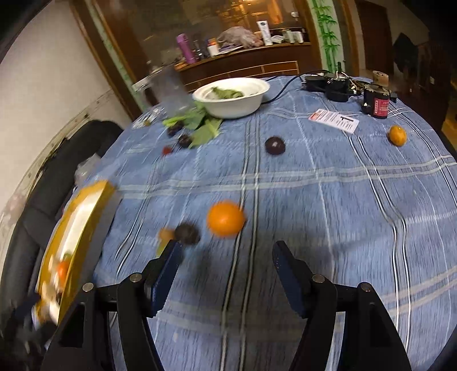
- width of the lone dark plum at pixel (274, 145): 1.1 inches
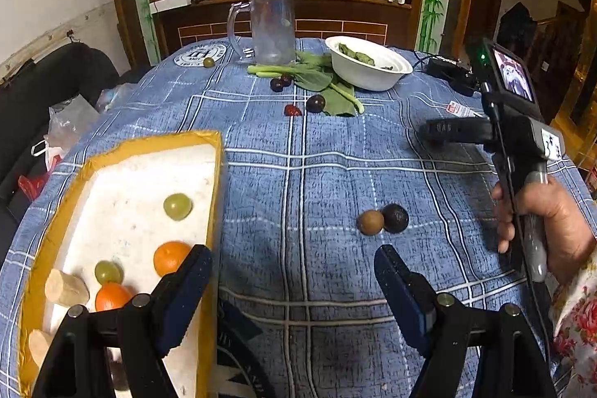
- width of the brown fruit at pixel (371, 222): 0.9 inches
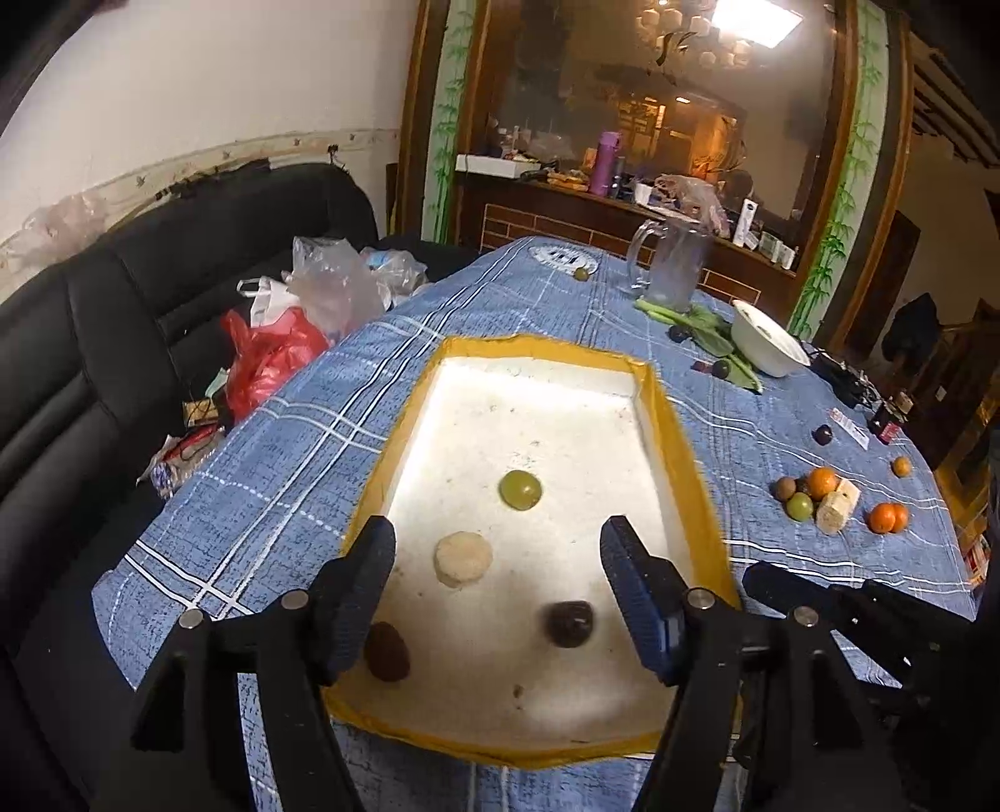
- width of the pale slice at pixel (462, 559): 1.3 inches
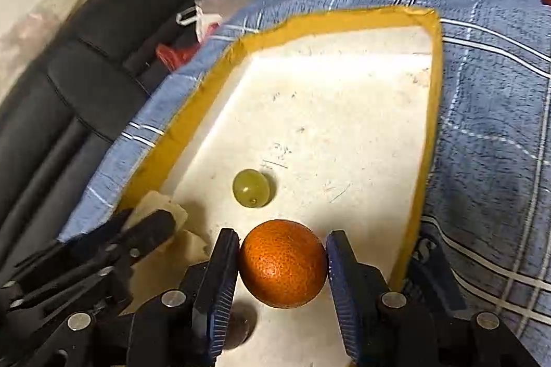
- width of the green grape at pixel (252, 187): 1.0 inches
